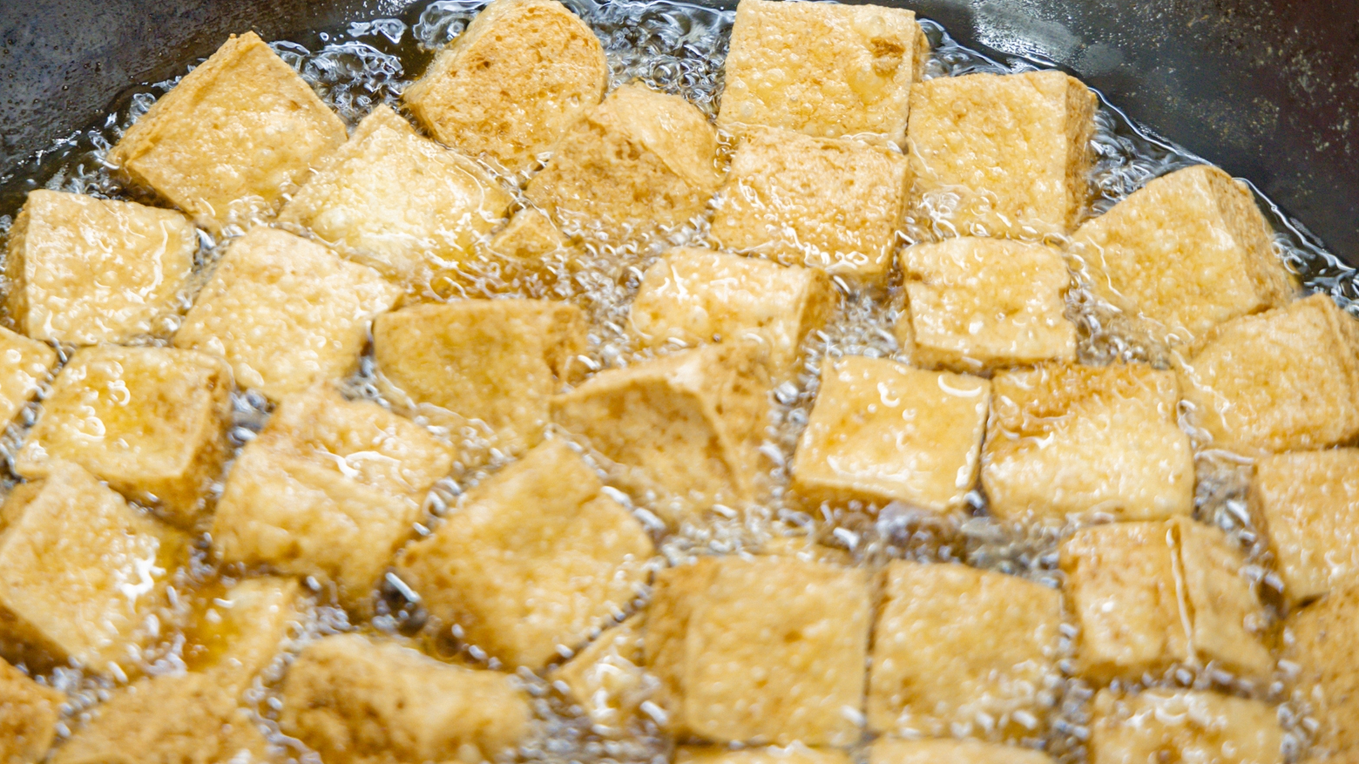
What distance is the fried tofu cube at <396, 706> from the camera at?
Answer:
0.333m
What distance is the stinky tofu piece at <530, 559> from the camera at?
Answer:
0.362m
What distance is the point at <1349, 65> from the camera at?
Answer:
0.429m
What distance is the point at <842, 647> from the camera at?
Answer:
0.346m
What distance is the point at <964, 373> from the camera at?
Answer:
0.404m
What distance is the point at <109, 561> from the camera at?
Answer:
0.364m
